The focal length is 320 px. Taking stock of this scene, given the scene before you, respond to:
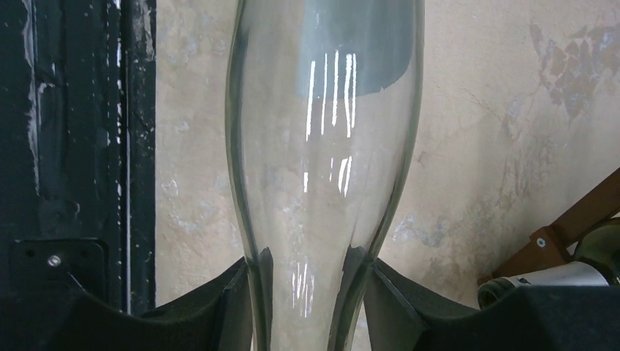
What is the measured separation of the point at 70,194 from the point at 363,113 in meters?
0.271

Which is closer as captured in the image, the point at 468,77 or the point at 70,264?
the point at 70,264

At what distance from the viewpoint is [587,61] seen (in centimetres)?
34.6

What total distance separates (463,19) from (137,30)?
30.3cm

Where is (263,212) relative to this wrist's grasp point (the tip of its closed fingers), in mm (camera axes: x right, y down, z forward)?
(-48, -4, 160)

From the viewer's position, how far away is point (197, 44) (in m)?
0.274

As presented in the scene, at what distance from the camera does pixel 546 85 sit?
0.341 m

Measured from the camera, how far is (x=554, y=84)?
34.2 centimetres

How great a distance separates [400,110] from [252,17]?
15.9 cm

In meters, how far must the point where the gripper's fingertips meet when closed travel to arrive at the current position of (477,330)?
0.105

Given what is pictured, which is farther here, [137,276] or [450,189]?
[450,189]

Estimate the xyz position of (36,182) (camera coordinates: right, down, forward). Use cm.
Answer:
(-23.1, 0.3, 25.9)

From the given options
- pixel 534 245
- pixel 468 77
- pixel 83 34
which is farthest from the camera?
pixel 468 77

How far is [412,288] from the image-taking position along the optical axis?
91mm

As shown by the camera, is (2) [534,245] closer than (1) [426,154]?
Yes

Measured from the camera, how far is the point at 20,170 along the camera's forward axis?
10.04 inches

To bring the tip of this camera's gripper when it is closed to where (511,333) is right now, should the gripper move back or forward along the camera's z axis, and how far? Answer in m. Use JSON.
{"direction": "back", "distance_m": 0.107}

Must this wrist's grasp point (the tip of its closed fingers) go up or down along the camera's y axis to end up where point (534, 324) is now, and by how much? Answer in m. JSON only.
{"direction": "up", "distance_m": 0.019}

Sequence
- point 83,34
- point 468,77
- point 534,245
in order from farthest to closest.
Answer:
point 468,77, point 534,245, point 83,34

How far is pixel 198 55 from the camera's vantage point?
0.275 meters

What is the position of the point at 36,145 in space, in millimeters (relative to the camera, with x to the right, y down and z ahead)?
(-228, -27, 256)

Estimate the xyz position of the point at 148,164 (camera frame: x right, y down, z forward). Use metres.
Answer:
(-0.149, -0.014, 0.280)

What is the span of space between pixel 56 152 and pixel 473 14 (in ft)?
1.324

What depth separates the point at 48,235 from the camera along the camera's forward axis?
0.878 ft

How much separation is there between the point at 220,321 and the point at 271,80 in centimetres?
24.0

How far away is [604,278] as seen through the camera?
0.187 metres

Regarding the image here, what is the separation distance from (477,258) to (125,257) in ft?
1.195
